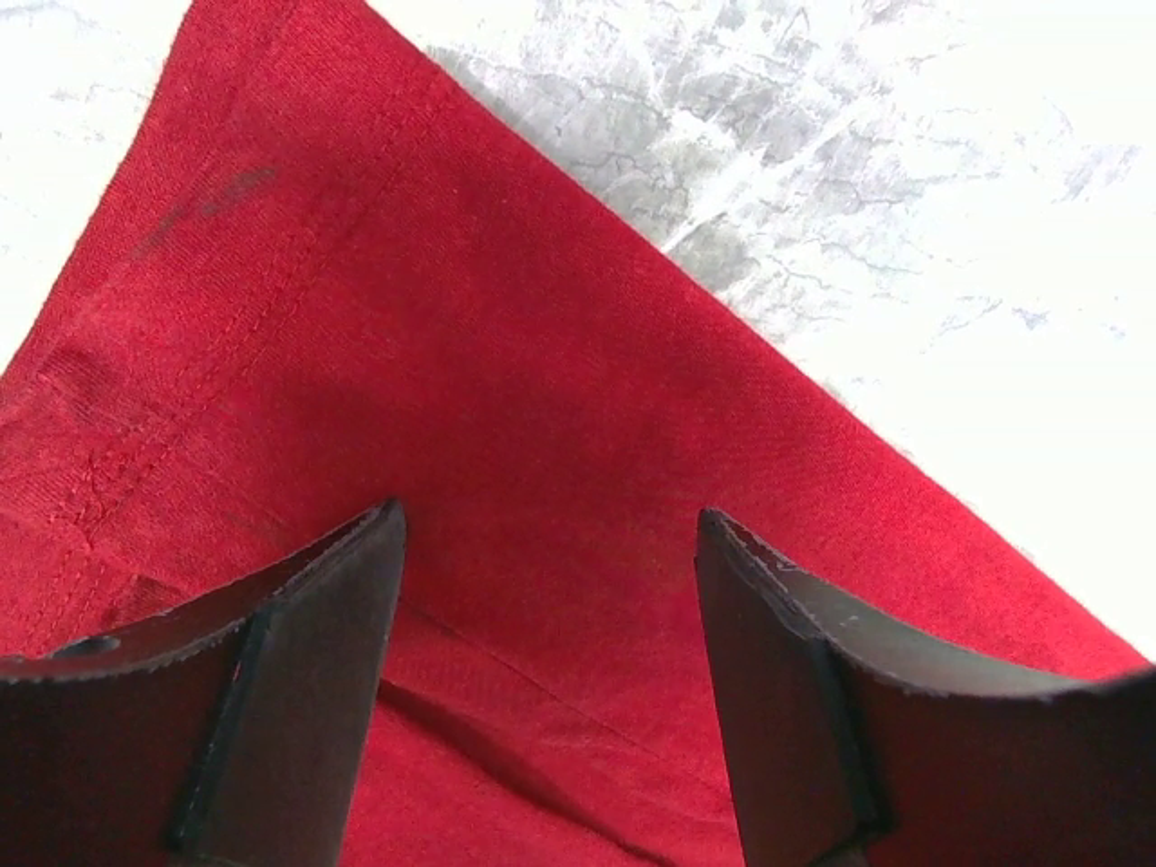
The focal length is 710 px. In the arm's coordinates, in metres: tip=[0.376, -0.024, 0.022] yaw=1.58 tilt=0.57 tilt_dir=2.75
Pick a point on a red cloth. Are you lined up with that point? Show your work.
Red cloth: pixel (335, 298)
Going straight down, the gripper lands at: (539, 504)
Error right in the picture ~ -0.039 m
Error up in the picture ~ 0.046 m
Picture right, in the arm's axes = (cos(yaw), sin(yaw)) = (cos(1.58), sin(1.58)) = (-0.009, 1.000)
Picture up, in the arm's axes = (-sin(yaw), cos(yaw)) = (-1.000, -0.009)
Move = error right * picture right + error up * picture up = -0.039 * (-0.009, 1.000) + 0.046 * (-1.000, -0.009) = (-0.046, -0.039) m
Goal = tip + move = (0.376, -0.024) + (-0.046, -0.039) = (0.330, -0.063) m
Distance to move = sqrt((-0.046)**2 + (-0.039)**2) = 0.060 m
Lined up (within 0.02 m)? 0.060 >= 0.02, so no
